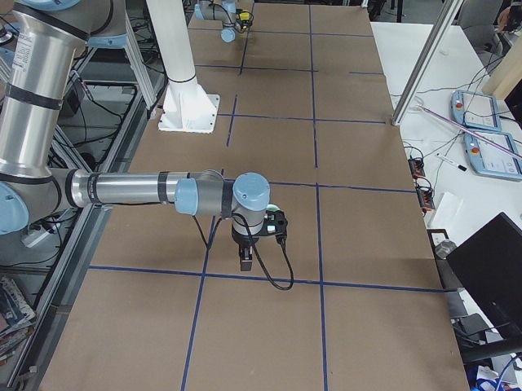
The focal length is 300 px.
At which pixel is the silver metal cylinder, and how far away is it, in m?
(444, 248), 1.099 m
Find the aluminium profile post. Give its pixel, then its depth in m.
(449, 16), 1.017 m
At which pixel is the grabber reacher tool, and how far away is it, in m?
(440, 116), 1.642 m
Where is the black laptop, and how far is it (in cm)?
(488, 263), 82.4 cm
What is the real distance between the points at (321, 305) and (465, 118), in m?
1.311
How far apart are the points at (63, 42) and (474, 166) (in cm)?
160.8
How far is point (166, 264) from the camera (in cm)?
104.8
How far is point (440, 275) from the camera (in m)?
1.039
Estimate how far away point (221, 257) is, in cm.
106.2
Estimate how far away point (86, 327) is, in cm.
93.0
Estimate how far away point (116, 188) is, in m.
0.716
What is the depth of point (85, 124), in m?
2.462
